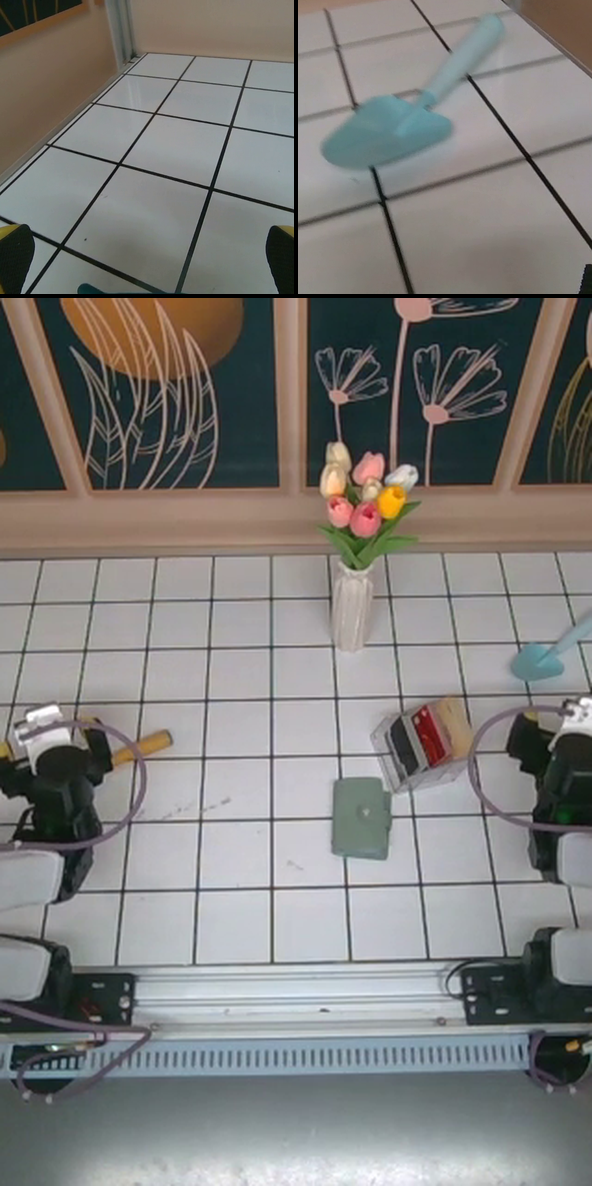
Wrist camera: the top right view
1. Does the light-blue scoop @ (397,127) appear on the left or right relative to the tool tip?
Left.
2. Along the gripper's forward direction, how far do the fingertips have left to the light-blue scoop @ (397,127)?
About 16.8 centimeters.
